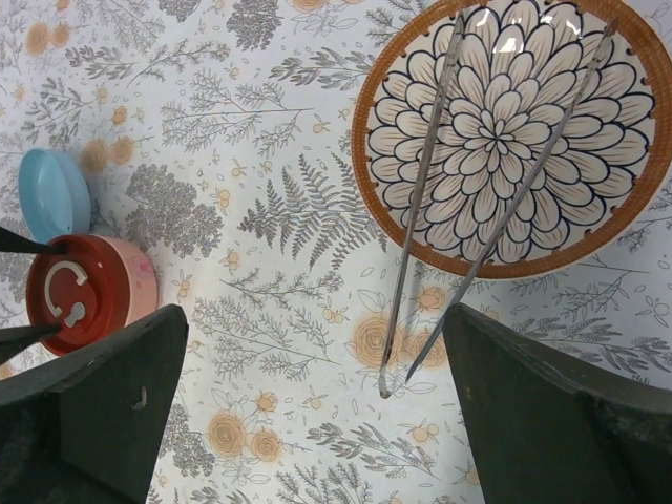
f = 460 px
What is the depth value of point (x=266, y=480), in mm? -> approximately 397 mm
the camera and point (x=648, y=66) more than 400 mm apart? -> nope
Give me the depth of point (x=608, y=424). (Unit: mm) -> approximately 67 mm
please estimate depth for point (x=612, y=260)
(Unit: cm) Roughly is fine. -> approximately 32 cm
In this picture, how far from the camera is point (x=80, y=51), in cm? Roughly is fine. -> approximately 50 cm
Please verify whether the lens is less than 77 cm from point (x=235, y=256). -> yep
